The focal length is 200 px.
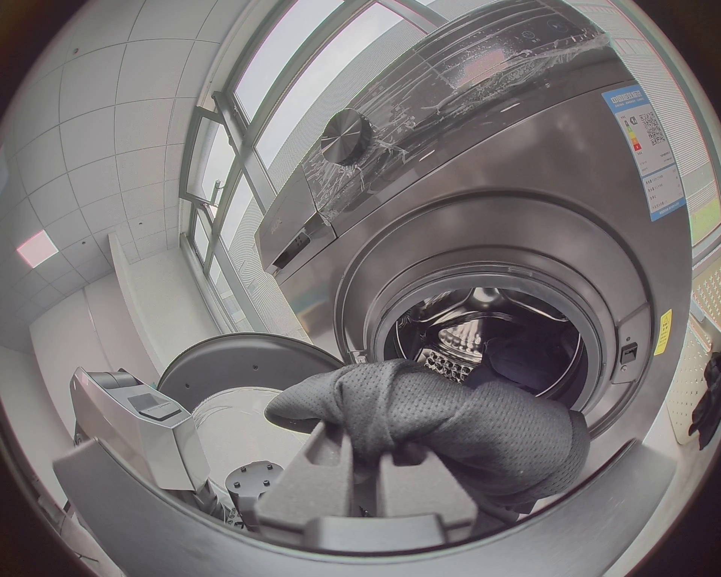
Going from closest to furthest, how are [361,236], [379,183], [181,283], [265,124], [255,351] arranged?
[379,183], [361,236], [255,351], [265,124], [181,283]

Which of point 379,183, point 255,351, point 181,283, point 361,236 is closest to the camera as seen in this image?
point 379,183

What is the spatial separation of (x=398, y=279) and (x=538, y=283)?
14.6 centimetres

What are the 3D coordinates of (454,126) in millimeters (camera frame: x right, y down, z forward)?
(74, -129, 118)

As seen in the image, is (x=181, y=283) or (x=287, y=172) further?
(x=181, y=283)

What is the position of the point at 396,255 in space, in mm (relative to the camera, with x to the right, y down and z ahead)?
(40, -37, 213)

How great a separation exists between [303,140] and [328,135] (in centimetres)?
121.7

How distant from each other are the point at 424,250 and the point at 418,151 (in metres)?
0.095

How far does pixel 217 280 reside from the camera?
2.871 meters

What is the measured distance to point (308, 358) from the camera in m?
0.293

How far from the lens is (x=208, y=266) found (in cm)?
283.2

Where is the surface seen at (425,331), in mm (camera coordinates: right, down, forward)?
(204, 137, 590)

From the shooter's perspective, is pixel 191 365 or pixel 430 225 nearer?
pixel 430 225

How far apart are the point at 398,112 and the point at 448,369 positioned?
0.588 m

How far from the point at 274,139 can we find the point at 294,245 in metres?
1.452

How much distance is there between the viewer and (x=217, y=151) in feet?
5.055

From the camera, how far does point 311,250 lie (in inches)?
10.66

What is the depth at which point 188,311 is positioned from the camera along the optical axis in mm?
2668

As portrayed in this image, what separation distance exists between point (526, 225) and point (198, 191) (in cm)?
335.6

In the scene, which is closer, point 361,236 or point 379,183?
point 379,183

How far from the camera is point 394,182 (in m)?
0.168

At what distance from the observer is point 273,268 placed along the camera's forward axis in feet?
1.135

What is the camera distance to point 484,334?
46.9cm
